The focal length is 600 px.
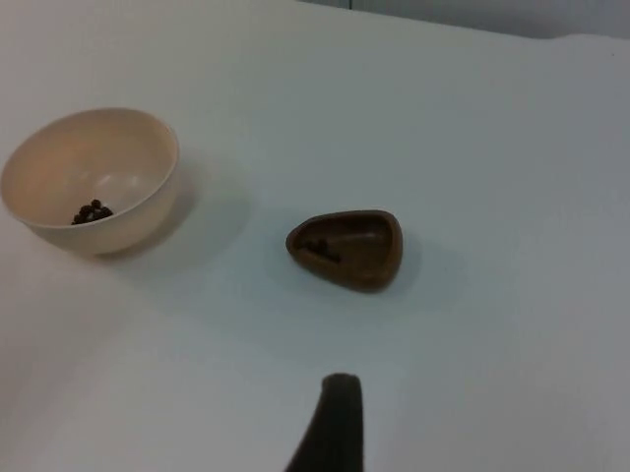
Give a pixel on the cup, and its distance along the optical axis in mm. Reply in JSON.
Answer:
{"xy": [349, 249], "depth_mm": 497}

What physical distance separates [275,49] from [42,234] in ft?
1.227

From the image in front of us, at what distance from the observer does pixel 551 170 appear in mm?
551

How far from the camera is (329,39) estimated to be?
0.720 meters

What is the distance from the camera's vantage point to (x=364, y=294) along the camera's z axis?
1.557ft

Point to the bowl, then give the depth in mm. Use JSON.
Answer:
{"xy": [97, 147], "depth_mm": 558}

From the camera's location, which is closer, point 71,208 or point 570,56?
point 71,208

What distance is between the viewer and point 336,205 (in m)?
0.541

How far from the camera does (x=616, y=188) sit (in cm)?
53.1

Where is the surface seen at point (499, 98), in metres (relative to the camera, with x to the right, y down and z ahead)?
(0.192, -0.160, 0.625)

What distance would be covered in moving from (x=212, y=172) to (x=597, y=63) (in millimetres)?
430

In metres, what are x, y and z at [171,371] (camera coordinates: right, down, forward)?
(-0.104, 0.087, 0.441)

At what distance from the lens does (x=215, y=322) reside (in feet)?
1.532

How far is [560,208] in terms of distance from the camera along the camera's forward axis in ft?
1.706

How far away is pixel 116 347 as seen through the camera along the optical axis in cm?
45.7

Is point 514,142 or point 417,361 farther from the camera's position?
point 514,142

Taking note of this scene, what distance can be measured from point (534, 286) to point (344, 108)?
279mm

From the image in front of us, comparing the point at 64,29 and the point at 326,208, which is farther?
the point at 64,29

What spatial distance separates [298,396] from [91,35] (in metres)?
0.572
